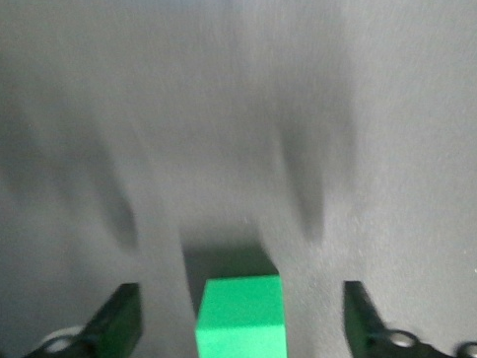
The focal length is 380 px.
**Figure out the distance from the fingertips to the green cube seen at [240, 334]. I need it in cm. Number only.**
2.0

